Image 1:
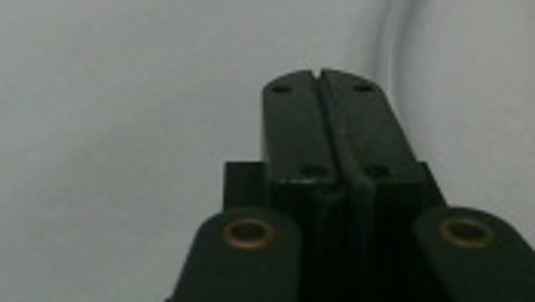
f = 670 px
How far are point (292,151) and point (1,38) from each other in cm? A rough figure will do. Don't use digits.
thirteen centimetres
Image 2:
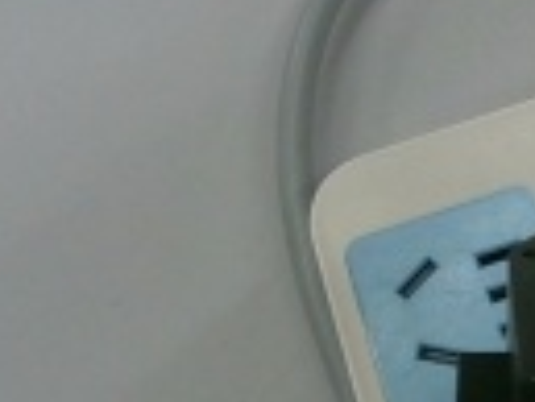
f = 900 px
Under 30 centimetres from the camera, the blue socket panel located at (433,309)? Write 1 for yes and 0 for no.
1
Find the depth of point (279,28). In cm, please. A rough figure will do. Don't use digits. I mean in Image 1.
eighteen centimetres
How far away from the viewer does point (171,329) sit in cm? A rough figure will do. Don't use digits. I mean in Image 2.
nineteen centimetres
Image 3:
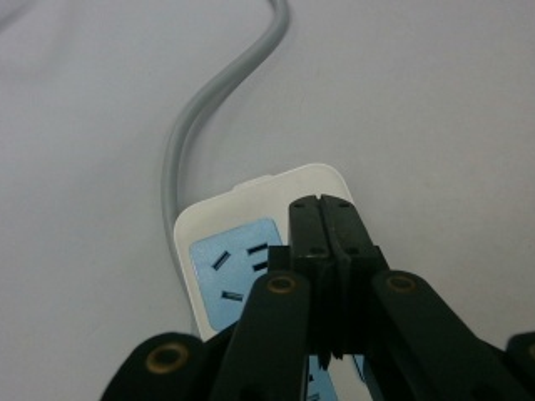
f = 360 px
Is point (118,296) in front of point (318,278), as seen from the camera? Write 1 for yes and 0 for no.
0
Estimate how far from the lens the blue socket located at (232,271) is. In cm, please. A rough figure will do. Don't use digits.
fourteen centimetres
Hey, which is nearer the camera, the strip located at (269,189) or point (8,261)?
the strip located at (269,189)
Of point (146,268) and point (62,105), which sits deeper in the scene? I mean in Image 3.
point (62,105)
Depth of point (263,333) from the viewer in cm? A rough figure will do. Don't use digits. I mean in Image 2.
nineteen centimetres
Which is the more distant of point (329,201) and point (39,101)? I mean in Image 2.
point (39,101)
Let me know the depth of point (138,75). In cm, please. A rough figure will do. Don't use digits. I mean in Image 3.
twenty centimetres
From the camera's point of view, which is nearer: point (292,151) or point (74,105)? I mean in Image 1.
point (292,151)
